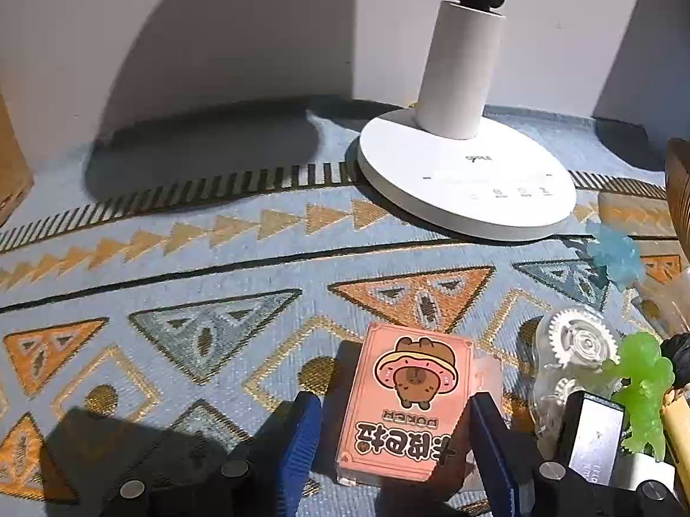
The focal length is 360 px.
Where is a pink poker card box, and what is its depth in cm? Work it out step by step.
Position in the image: (410, 393)
Edges: (349, 399), (461, 417)
Size in the image = √((461 − 349)² + (417 − 399)²) = 113 px
Real size ≈ 3.6 cm
Distance from the camera = focal length × real size / size in the image = 360 × 3.6 / 113 = 11.5 cm
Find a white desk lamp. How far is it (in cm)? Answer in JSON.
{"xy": [461, 171], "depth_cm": 21.0}
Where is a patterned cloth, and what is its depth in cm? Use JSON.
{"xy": [129, 335], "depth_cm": 13.2}
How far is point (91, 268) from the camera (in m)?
0.150
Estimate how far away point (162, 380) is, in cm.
12.3
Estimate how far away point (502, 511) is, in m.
0.070
